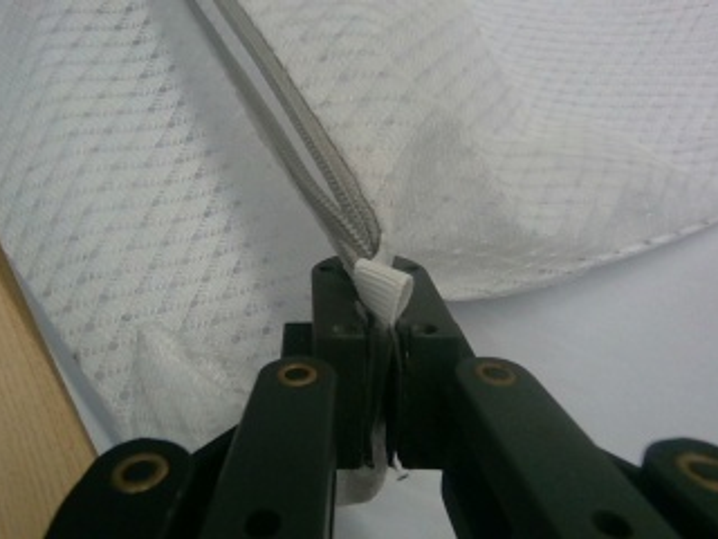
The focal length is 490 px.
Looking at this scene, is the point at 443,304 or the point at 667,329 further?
the point at 667,329

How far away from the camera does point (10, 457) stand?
0.411ft

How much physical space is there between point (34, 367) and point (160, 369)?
55mm

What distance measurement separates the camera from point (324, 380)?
69 mm

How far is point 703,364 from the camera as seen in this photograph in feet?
0.492

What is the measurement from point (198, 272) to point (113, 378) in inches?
1.33

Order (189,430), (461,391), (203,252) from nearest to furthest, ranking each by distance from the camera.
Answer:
1. (461,391)
2. (189,430)
3. (203,252)

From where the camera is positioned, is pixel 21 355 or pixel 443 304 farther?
pixel 21 355

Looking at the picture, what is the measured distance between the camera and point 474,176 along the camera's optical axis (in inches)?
5.78

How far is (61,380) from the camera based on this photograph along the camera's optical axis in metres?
0.131

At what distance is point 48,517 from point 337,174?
117 millimetres

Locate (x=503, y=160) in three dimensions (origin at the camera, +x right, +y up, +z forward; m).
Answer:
(0.047, 0.036, 0.164)

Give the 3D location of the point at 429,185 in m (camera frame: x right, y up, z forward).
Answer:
(0.020, 0.024, 0.140)

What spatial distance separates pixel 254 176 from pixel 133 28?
0.236 ft

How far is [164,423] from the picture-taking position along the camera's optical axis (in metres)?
0.104

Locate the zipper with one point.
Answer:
(297,135)

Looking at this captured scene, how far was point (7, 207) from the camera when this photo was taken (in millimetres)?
132

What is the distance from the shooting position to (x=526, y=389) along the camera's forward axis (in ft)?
0.225
